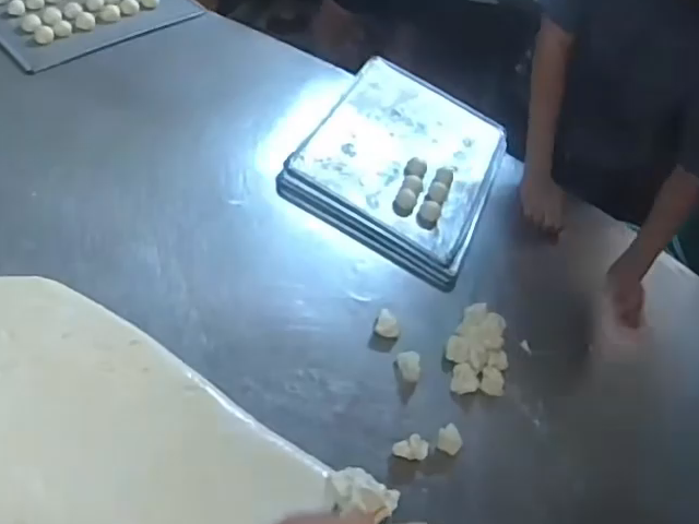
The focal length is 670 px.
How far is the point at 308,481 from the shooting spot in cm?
77.8

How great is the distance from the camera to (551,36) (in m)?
1.26

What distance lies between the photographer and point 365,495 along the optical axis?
0.76 metres

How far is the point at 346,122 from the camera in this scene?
1259mm

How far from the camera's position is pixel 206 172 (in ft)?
3.53

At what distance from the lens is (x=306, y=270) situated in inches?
40.63

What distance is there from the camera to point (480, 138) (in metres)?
1.40

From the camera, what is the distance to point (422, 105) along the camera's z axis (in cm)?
139.5

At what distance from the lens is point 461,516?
2.780ft
